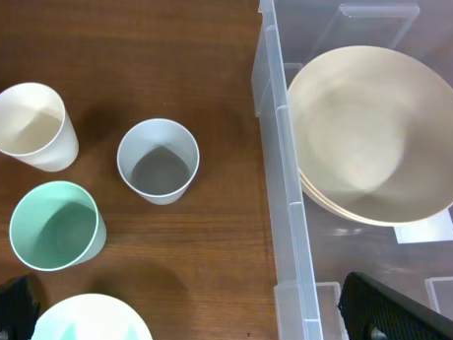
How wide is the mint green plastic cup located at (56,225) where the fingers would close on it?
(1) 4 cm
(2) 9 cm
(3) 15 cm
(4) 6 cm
2
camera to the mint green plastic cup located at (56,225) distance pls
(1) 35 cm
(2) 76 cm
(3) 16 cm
1
